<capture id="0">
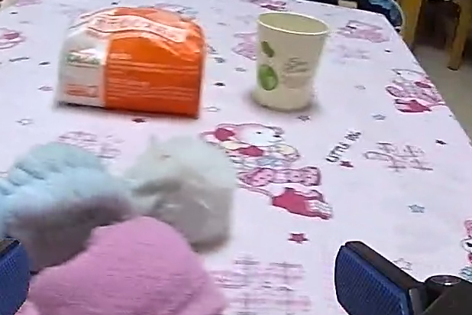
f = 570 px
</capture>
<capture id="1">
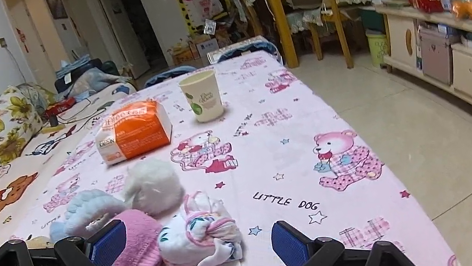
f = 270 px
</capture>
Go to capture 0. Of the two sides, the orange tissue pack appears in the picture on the left.
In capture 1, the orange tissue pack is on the left.
